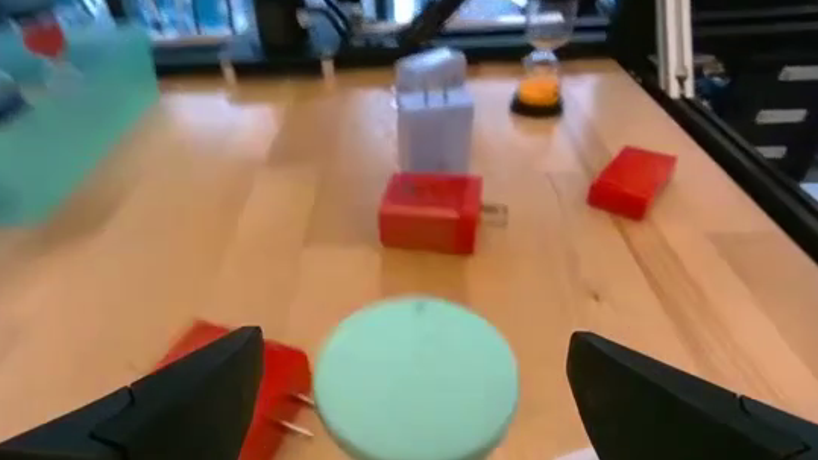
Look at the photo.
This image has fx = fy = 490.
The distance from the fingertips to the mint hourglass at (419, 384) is 9 mm.
